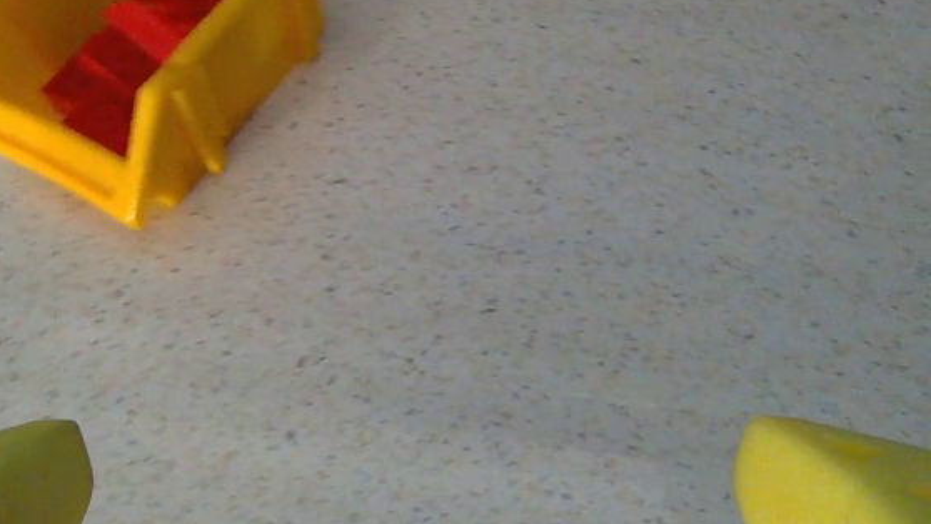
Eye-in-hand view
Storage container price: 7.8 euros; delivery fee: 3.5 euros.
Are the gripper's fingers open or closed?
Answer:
The gripper is open, with its two fingers wide apart.
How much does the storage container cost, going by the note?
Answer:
7.8 euros
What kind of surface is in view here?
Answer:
It is a pale, light grey surface with small dark speckles.
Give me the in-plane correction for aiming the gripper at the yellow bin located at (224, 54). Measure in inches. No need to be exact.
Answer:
That's 3 inches left and 0 inches up.
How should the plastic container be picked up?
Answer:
Grip it firmly by one wall and keep it level so the red things inside don't spill out.
